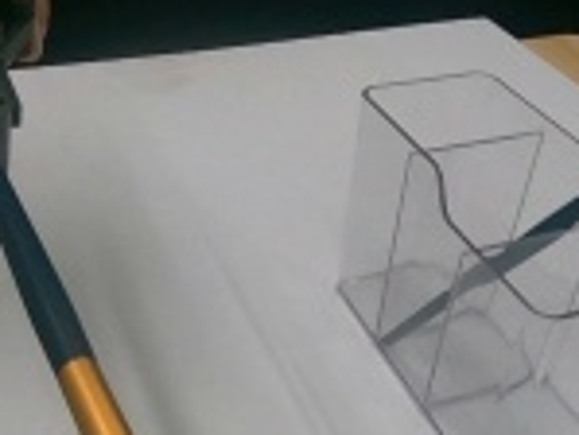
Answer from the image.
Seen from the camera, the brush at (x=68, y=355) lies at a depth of 5.7 in.
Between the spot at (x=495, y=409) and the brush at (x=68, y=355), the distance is 7.2 in.
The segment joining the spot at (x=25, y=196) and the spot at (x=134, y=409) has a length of 6.3 in.
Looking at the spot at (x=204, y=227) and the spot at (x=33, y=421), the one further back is the spot at (x=204, y=227).
